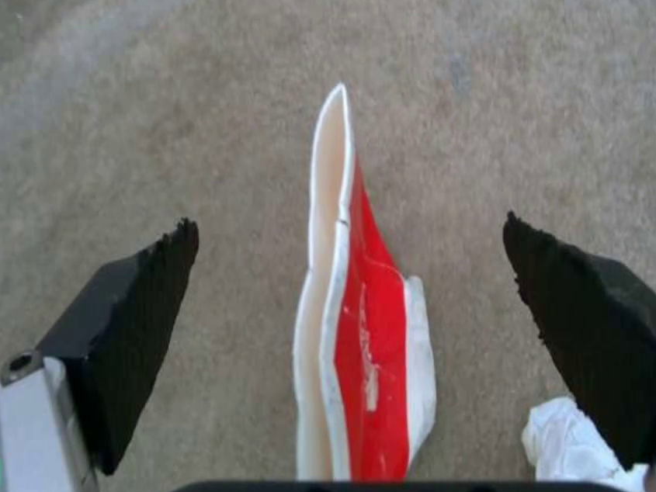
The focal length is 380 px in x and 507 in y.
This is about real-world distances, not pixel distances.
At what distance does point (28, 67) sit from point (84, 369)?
16.88 inches

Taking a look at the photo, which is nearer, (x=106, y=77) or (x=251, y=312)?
(x=251, y=312)

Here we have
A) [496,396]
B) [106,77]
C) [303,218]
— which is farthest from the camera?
[106,77]

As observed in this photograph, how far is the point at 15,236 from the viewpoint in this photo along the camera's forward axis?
0.309 meters

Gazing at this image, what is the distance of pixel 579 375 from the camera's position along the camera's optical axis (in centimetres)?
9.5

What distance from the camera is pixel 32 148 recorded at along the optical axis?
0.339 m

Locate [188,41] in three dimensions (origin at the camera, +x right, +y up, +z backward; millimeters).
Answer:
(-131, 144, -351)

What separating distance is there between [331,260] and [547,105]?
20.7cm

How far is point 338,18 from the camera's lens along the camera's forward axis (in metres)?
0.328

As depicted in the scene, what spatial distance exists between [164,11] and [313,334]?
33.8cm

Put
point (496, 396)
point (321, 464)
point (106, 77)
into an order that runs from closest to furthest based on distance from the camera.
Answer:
point (321, 464) < point (496, 396) < point (106, 77)

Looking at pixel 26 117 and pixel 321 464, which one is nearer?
pixel 321 464

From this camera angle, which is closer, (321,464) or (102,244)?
(321,464)

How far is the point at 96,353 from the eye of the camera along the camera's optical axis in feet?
0.245

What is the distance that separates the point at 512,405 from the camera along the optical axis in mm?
210

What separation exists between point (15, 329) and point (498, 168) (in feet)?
1.177

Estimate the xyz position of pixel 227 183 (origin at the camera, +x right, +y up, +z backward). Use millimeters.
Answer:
(-77, 36, -290)

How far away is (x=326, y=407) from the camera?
13.8cm

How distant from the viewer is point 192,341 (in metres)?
0.252

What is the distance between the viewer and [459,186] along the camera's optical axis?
0.258 metres

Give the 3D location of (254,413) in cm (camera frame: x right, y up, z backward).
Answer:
(-4.4, -7.6, -23.1)

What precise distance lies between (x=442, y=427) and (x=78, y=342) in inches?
7.38

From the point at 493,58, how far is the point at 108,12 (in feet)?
1.226
